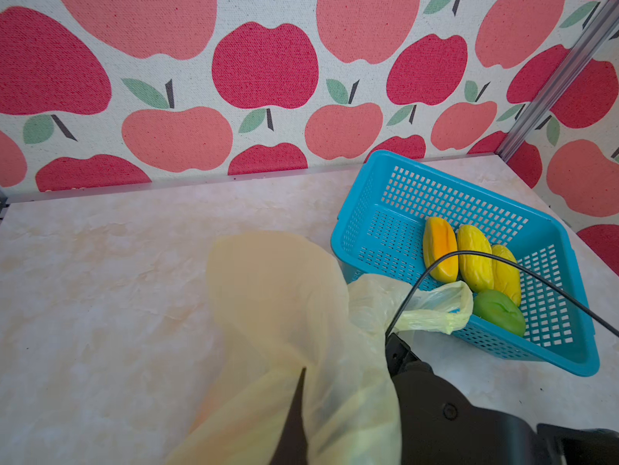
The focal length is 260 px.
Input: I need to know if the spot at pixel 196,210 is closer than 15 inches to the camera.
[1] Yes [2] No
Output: [2] No
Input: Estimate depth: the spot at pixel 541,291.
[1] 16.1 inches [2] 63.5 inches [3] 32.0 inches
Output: [1] 16.1 inches
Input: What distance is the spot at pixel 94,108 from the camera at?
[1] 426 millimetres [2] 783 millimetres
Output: [1] 426 millimetres
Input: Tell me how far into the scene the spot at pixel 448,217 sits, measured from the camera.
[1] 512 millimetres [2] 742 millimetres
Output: [1] 512 millimetres
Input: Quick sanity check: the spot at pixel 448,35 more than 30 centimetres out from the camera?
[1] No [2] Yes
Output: [2] Yes
